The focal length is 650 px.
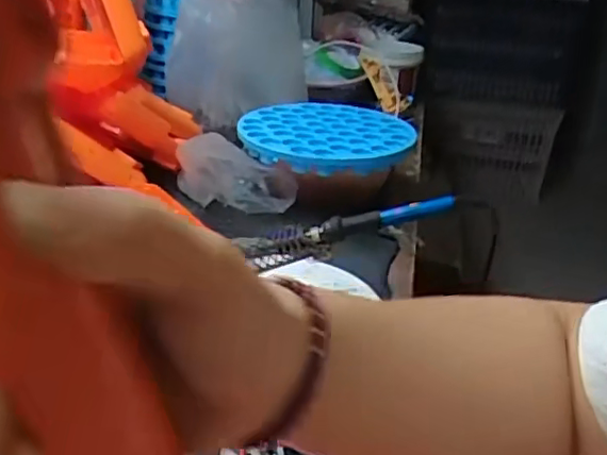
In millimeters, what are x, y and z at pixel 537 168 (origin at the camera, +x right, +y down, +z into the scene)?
(912, -230, 2533)

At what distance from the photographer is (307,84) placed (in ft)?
3.776

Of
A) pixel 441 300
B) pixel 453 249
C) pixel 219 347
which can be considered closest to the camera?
pixel 219 347

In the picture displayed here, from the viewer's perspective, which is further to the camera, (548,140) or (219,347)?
(548,140)

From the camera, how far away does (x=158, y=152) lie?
33.88 inches

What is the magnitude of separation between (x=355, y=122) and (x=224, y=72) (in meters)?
0.305

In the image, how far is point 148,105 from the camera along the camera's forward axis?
814mm

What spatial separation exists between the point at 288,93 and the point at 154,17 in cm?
28.8

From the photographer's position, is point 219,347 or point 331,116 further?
point 331,116

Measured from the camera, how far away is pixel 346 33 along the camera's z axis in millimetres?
1570

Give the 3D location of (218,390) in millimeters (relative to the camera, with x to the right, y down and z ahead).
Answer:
(-25, 48, 191)

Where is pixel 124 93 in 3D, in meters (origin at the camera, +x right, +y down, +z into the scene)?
(-0.220, -0.165, 0.796)

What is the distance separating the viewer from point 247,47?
1030 millimetres

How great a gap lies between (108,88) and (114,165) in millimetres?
94

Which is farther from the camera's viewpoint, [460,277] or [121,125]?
[460,277]

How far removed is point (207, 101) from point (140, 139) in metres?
0.321

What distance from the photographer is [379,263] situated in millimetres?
778

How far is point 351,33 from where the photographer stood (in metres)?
1.517

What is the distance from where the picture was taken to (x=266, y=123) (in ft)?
2.788

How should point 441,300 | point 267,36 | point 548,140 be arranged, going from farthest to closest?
point 548,140
point 267,36
point 441,300

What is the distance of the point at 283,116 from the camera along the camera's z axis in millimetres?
876

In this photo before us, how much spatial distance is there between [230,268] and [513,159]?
2509 millimetres

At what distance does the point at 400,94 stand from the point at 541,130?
1.493m
